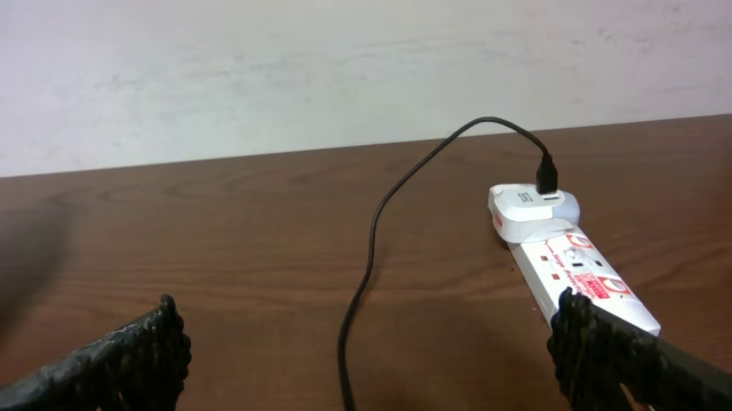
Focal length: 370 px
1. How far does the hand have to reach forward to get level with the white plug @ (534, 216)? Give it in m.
0.214 meters.
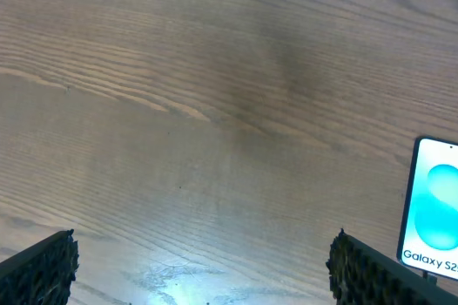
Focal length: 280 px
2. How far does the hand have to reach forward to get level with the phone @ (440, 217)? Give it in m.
0.191 meters.
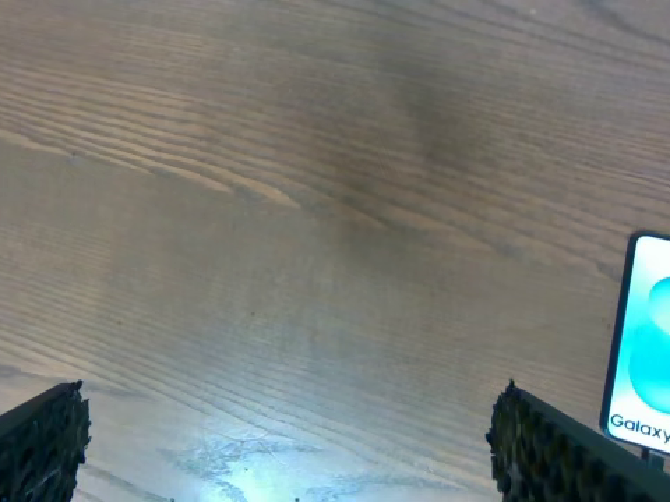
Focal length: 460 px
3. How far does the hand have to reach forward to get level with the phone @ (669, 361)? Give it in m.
0.191 meters.
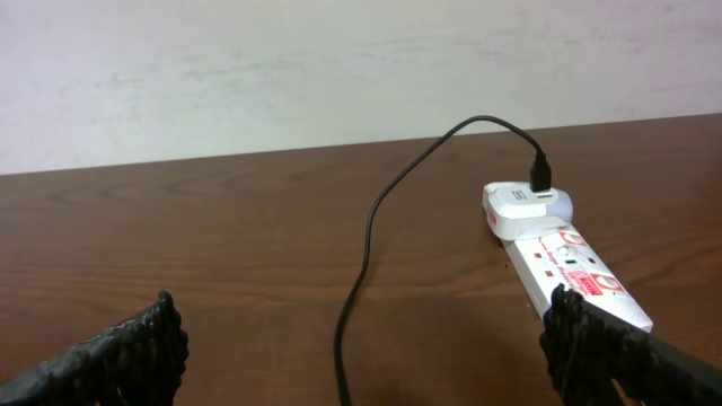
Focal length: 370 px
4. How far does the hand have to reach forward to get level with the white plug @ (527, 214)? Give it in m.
0.213 meters.
